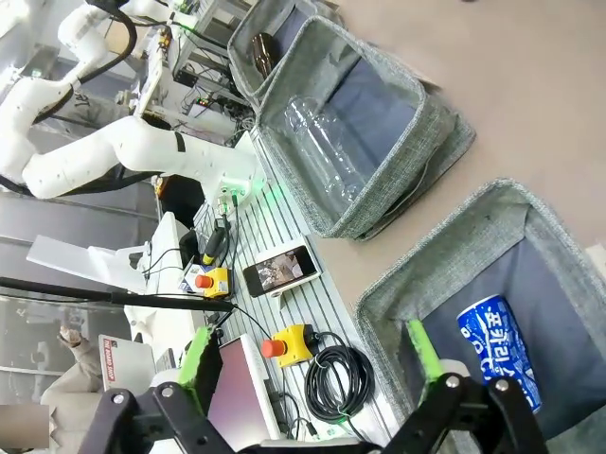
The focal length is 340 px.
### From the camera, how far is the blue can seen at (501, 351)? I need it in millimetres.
Roughly 272 mm.

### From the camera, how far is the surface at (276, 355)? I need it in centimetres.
Roughly 65.8 cm.

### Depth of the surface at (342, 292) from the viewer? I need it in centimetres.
Roughly 48.8 cm.

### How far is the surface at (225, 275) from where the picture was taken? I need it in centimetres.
Roughly 95.5 cm.

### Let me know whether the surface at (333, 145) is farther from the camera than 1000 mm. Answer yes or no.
No.

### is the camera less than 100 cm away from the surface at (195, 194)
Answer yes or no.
No.

